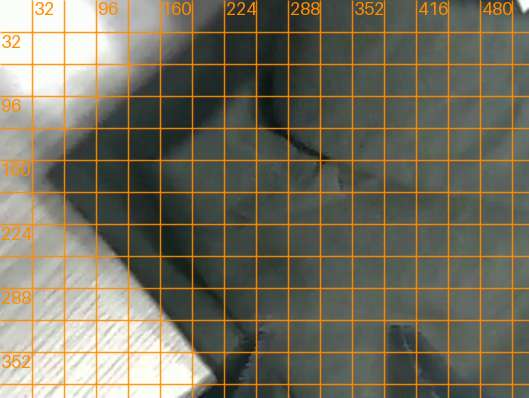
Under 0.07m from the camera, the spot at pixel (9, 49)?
no
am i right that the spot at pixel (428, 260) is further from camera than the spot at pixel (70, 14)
yes
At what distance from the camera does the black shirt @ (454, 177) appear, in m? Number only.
0.170
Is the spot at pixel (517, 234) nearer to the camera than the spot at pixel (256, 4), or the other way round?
spot at pixel (256, 4)
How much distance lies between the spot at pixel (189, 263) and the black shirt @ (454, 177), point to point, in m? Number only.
0.070
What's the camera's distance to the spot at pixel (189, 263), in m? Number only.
0.169
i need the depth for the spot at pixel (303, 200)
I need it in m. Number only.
0.168
